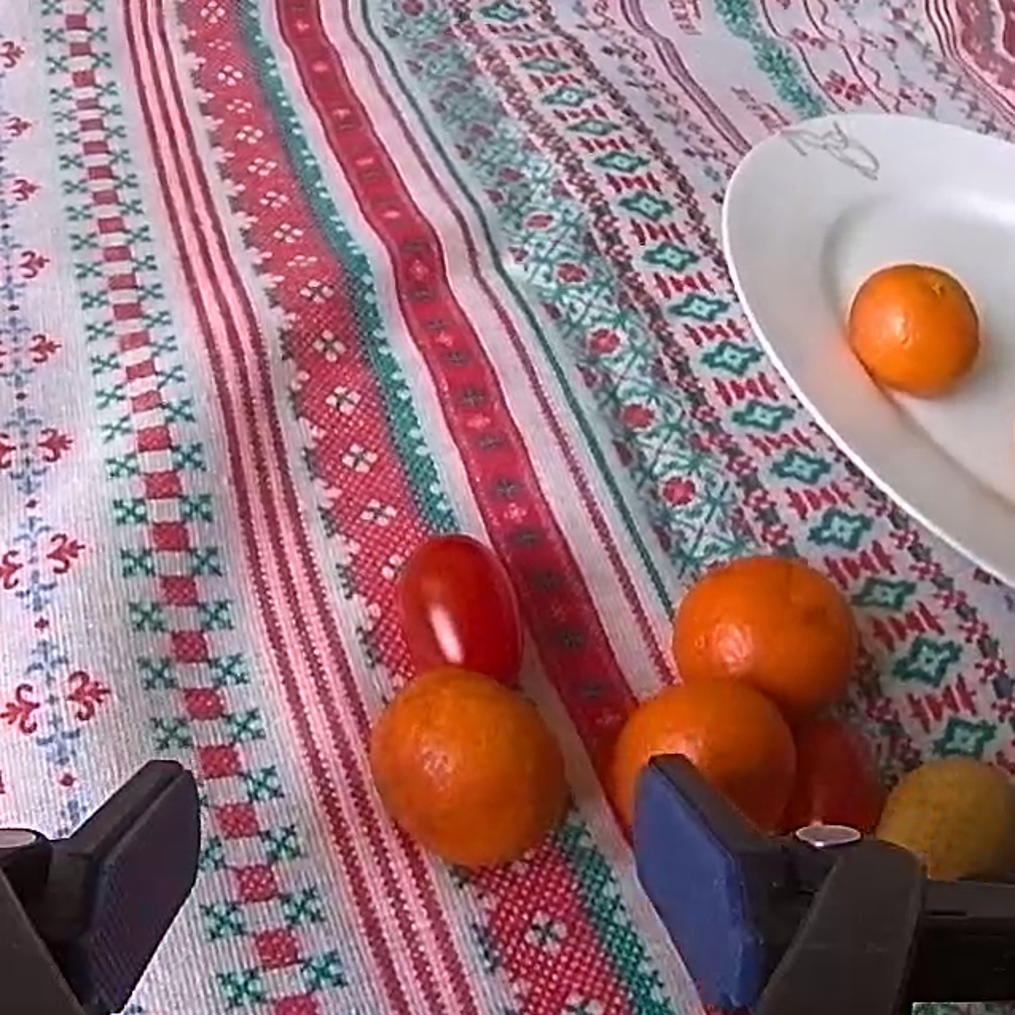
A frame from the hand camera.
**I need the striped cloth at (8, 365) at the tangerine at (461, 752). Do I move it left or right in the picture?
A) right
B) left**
A

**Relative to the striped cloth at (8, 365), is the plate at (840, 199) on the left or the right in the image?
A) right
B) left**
A

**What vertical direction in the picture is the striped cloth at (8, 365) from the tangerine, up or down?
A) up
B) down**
A

